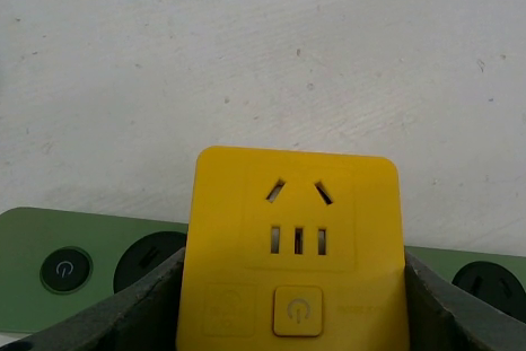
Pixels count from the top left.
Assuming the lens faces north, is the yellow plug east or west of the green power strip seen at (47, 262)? east
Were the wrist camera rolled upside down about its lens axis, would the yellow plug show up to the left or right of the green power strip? left
